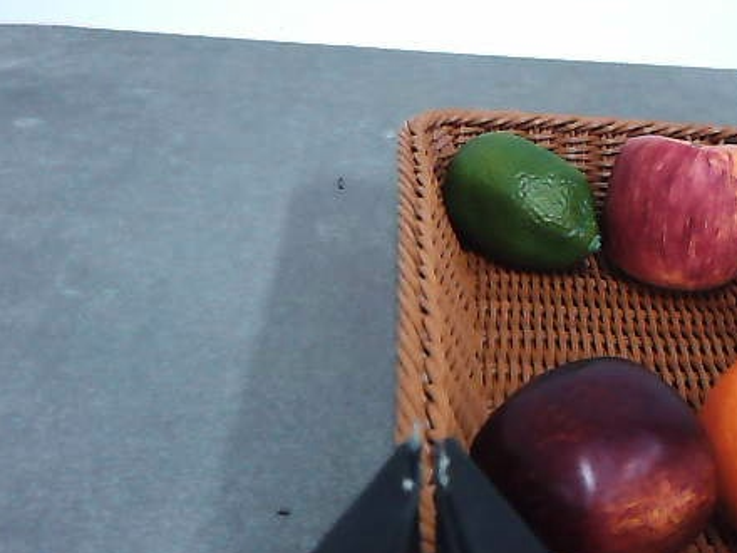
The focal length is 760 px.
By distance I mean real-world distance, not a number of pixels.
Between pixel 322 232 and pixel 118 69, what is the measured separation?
0.296m

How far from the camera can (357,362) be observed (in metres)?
0.326

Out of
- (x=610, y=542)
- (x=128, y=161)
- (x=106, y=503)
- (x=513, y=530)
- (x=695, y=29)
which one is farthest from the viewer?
(x=695, y=29)

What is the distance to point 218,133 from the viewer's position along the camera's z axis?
525 mm

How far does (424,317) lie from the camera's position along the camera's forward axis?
244mm

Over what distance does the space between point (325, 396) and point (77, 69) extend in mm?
422

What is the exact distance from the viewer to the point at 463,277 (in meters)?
0.348

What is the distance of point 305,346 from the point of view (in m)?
0.335

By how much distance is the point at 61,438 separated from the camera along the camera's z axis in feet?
0.941

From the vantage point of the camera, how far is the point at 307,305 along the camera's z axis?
1.183 ft

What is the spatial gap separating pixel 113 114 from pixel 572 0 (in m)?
0.406

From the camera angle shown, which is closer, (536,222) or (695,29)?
(536,222)

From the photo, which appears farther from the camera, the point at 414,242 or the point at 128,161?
the point at 128,161

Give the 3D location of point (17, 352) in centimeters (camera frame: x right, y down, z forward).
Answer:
(-14.2, 3.1, 32.6)

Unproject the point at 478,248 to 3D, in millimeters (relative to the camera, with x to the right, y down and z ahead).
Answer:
(55, -14, 377)

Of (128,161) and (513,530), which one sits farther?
(128,161)

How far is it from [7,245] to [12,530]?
183mm

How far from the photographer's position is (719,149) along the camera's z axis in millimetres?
326

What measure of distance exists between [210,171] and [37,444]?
0.228 m

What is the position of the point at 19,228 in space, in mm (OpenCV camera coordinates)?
(-177, -24, 408)

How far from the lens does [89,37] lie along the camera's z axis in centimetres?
68.4

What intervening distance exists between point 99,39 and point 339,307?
17.46 inches

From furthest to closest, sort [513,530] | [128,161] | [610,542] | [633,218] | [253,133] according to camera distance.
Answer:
[253,133] > [128,161] > [633,218] > [610,542] > [513,530]
